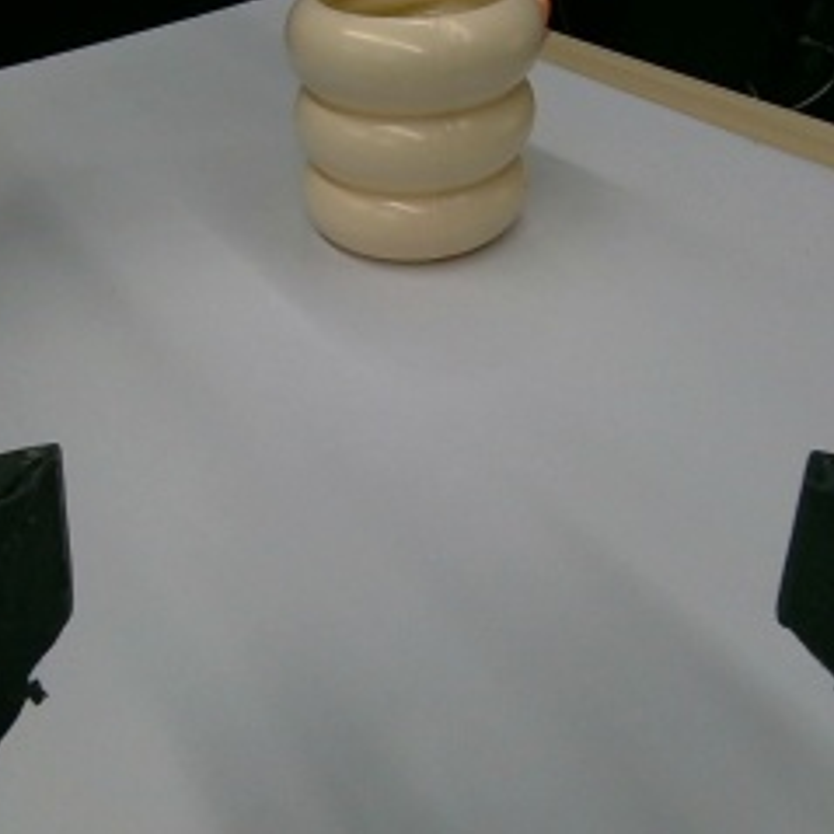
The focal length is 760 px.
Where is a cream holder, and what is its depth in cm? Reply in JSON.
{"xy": [413, 64], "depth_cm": 27.2}
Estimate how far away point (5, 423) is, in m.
0.273
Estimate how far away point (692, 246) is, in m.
0.332
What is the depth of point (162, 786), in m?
0.181
